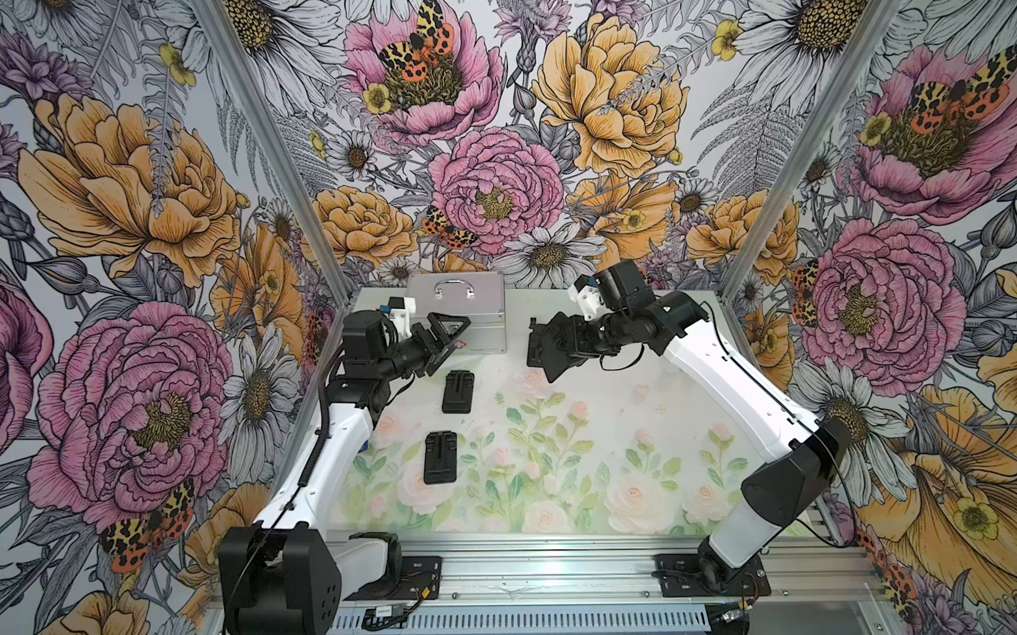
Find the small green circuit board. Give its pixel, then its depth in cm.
(391, 616), 71.7 cm
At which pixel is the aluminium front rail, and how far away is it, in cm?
(471, 565), 113.0 cm
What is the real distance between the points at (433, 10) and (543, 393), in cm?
83.2
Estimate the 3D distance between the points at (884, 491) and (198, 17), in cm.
150.7
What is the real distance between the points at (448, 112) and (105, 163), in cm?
57.9
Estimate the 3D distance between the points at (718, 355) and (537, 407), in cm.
55.5
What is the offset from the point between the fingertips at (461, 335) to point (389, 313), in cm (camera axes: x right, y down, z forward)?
-12.1, -4.1, -5.2
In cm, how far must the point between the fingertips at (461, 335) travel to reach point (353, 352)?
22.3
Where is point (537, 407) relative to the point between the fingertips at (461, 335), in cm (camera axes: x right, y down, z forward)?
15.8, 18.1, 21.4
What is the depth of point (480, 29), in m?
0.764
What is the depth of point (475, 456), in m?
0.909
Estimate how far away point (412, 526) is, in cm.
81.7
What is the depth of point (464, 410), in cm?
98.6
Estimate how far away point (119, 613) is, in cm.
57.1
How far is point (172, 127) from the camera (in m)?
0.654
